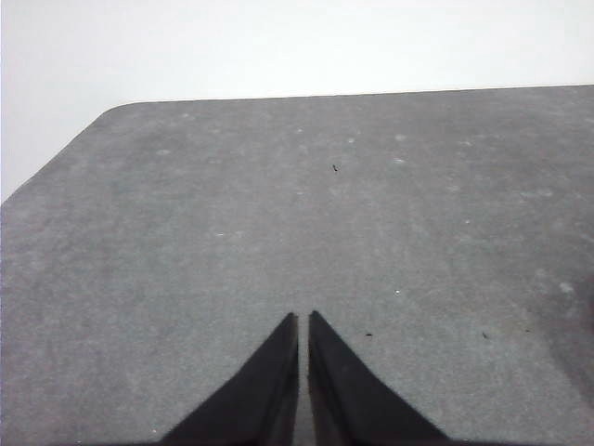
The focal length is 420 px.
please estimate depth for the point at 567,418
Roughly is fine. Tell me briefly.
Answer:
It's roughly 22 cm from the lens.
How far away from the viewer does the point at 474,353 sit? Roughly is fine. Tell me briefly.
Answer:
26 cm, roughly.
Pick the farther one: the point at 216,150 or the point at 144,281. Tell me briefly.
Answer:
The point at 216,150 is further.
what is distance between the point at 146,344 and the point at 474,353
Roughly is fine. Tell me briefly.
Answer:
Around 20 cm, point to point.
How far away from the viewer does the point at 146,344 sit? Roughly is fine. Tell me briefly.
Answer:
About 27 cm.
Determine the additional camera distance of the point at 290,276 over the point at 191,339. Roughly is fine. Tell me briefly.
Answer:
It's 5 cm deeper.
